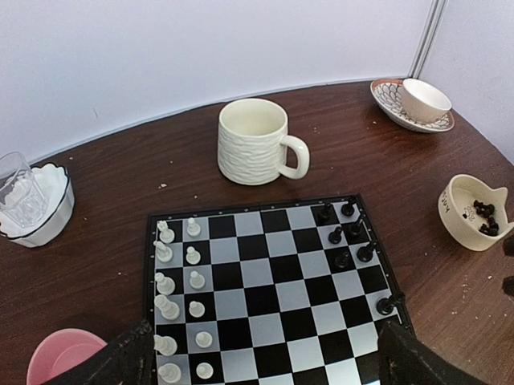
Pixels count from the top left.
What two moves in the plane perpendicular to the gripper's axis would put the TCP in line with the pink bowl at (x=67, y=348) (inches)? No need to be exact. Aligning the claw with the pink bowl at (x=67, y=348) in the gripper frame takes 8 inches left and 6 inches down.
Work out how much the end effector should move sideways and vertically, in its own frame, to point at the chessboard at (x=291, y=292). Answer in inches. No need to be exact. To center the chessboard at (x=291, y=292) on the tool axis, the gripper moves 1 inch right and 4 inches down.
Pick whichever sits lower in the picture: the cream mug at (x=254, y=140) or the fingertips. The fingertips are lower in the picture.
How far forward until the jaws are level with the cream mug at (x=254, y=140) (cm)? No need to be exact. I'd say 26 centimetres.
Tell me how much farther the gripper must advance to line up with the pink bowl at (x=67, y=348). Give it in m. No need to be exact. 0.06 metres ahead.
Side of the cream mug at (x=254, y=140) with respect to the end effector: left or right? Should be left.
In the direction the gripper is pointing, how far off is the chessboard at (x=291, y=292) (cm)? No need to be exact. 14 centimetres from the fingertips.
